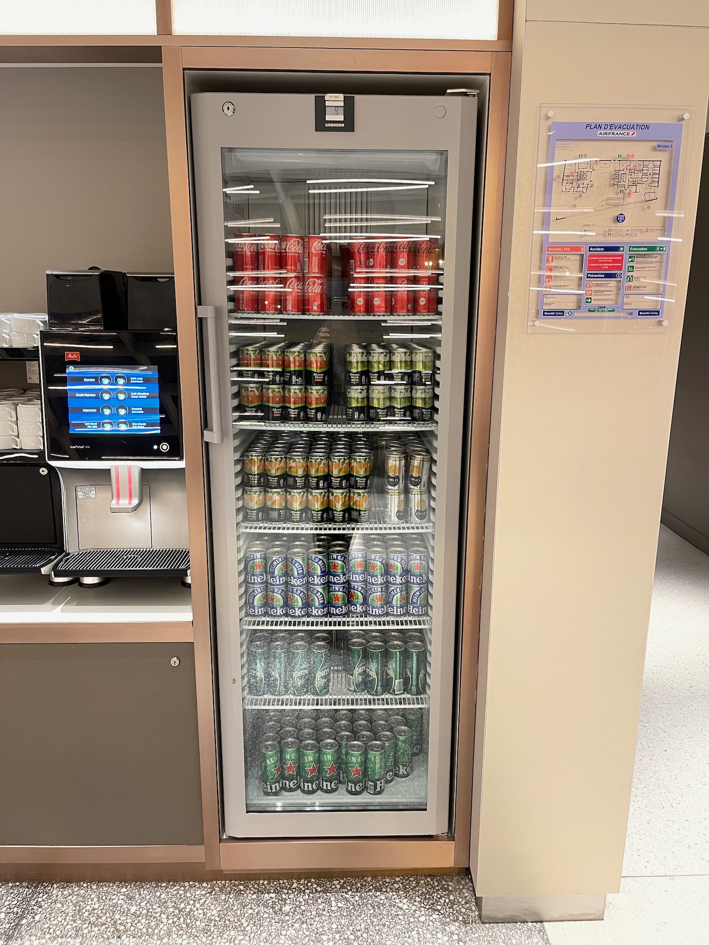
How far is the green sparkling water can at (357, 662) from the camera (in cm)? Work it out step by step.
Edge pixels: (356, 638), (356, 694)
Actual size ≈ 18.3 cm
Size in pixels = 694 - 638 = 56 px
Focal length ≈ 660 px
Distance = focal length · actual size / size in pixels = 660 · 18.3 / 56 = 215.7 cm
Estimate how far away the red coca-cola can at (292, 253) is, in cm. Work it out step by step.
Edge pixels: (292, 234), (292, 272)
Actual size ≈ 11.0 cm
Size in pixels = 272 - 234 = 38 px
Distance = focal length · actual size / size in pixels = 660 · 11.0 / 38 = 191.1 cm
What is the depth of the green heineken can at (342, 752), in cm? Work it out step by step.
Edge pixels: (344, 731), (344, 783)
Actual size ≈ 17.2 cm
Size in pixels = 783 - 731 = 52 px
Distance = focal length · actual size / size in pixels = 660 · 17.2 / 52 = 218.3 cm
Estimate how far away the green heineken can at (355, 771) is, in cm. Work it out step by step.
Edge pixels: (355, 740), (355, 795)
Actual size ≈ 17.5 cm
Size in pixels = 795 - 740 = 55 px
Distance = focal length · actual size / size in pixels = 660 · 17.5 / 55 = 210.0 cm
